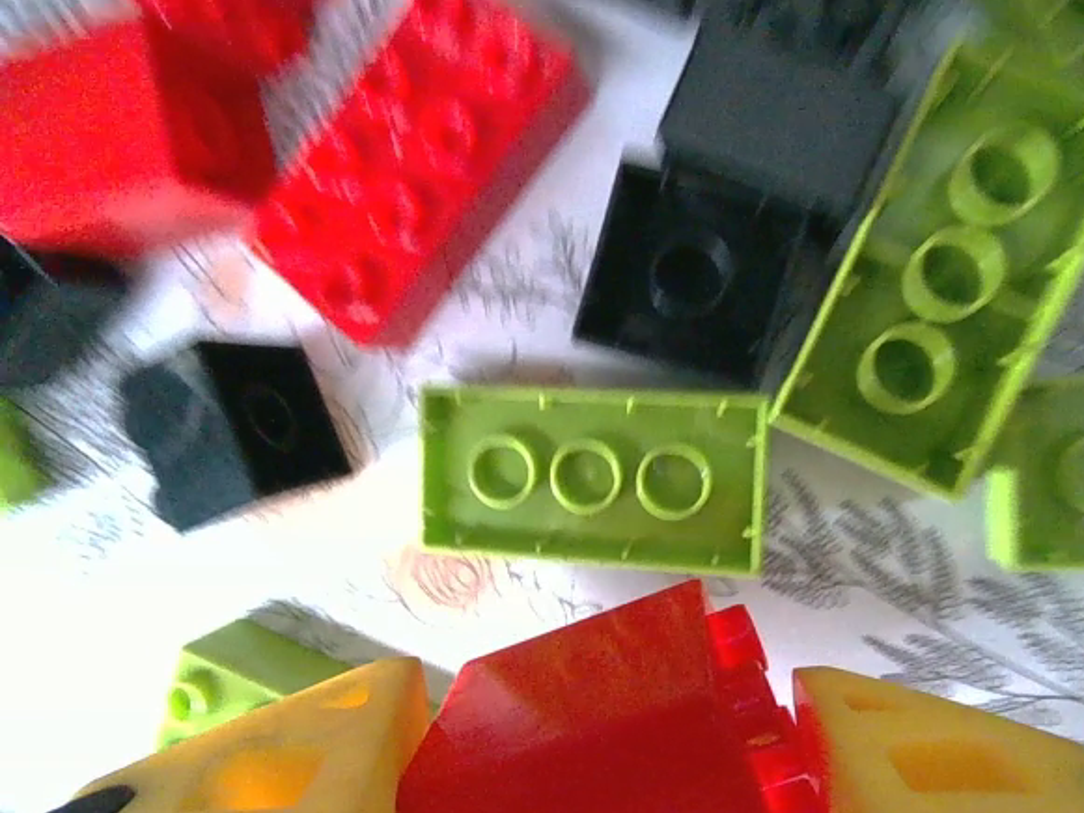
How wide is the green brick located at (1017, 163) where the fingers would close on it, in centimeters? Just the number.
3.1
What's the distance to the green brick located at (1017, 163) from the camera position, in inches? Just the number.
4.3
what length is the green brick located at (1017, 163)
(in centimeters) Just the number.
6.4
